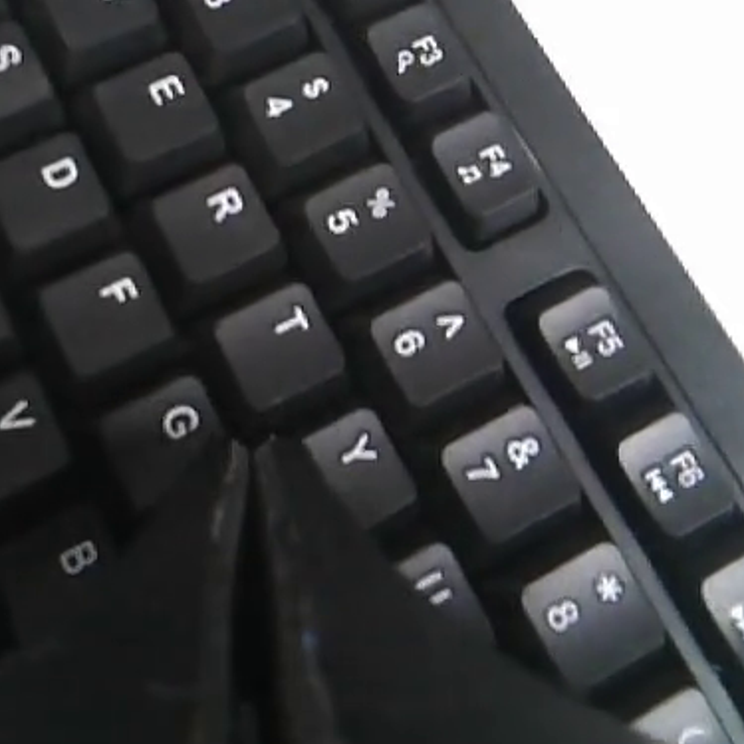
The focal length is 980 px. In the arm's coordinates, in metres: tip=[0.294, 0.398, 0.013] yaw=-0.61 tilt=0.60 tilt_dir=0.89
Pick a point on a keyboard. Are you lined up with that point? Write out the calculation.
Keyboard: pixel (62, 191)
Going straight down, the gripper lands at: (248, 565)
Error right in the image ≈ -0.027 m
Error up in the image ≈ 0.049 m
Image right, in the arm's axes = (cos(yaw), sin(yaw)) = (cos(-0.61), sin(-0.61)) = (0.820, -0.573)
Image up, in the arm's axes = (-sin(yaw), cos(yaw)) = (0.573, 0.820)
Move = error right × image right + error up × image up = -0.027 × (0.820, -0.573) + 0.049 × (0.573, 0.820) = (0.006, 0.056) m
Target = tip + move = (0.294, 0.398) + (0.006, 0.056) = (0.300, 0.454) m
Distance to move = √(0.006² + 0.056²) = 0.056 m
Lined up (within 0.02 m)? 0.056 ≥ 0.02, so no
